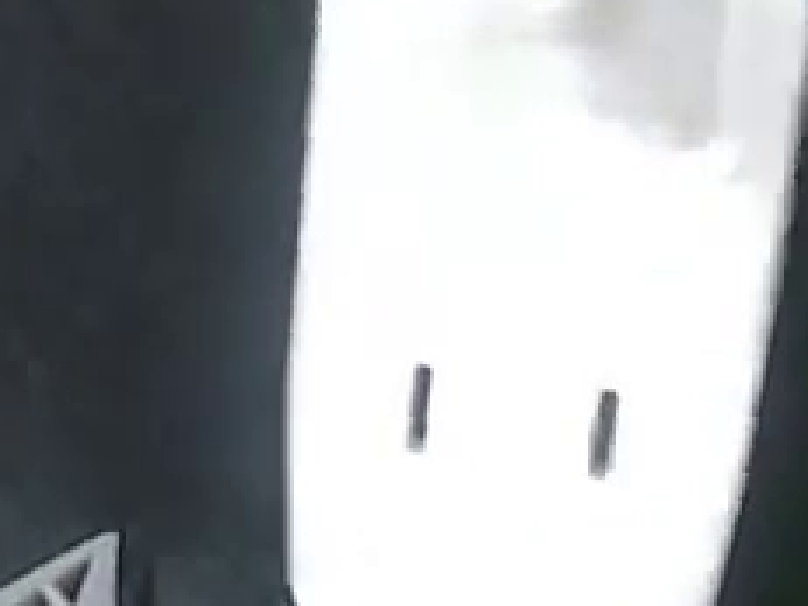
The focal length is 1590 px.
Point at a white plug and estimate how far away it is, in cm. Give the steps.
Location: (550, 117)
Opposite edges: (303, 247), (769, 294)
Apparent size = √((769 − 303)² + (294 − 247)²) = 468 px
Real size ≈ 3.1 cm
Depth = focal length × real size ÷ apparent size = 1590 × 3.1 ÷ 468 = 10.5 cm
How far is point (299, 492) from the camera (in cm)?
11.5
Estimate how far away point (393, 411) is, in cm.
11.1
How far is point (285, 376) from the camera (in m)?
0.13
